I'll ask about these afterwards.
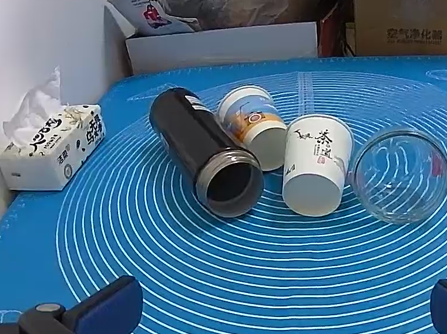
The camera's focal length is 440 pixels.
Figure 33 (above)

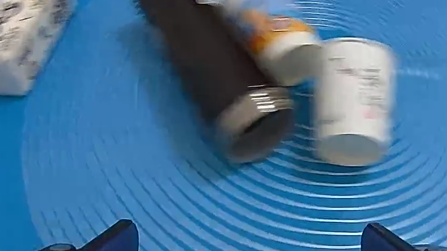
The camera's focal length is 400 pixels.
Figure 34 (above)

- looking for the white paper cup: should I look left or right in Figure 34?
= right
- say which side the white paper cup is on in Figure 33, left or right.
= right
